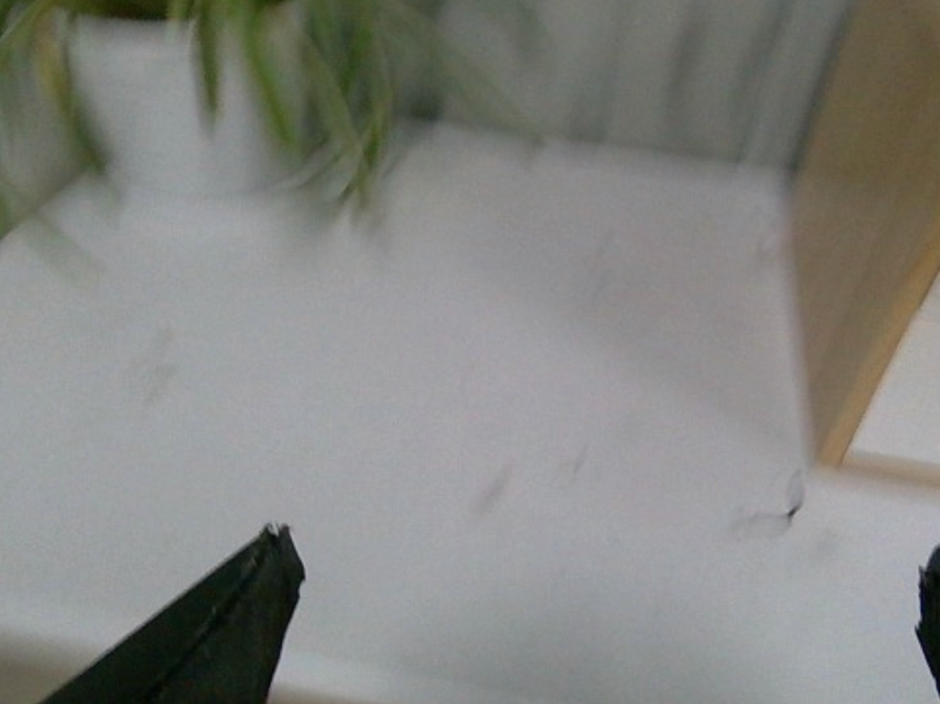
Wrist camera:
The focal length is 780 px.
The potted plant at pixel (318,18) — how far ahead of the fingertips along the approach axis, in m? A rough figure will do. 0.41m
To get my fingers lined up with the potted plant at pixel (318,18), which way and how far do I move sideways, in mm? 128mm to the left
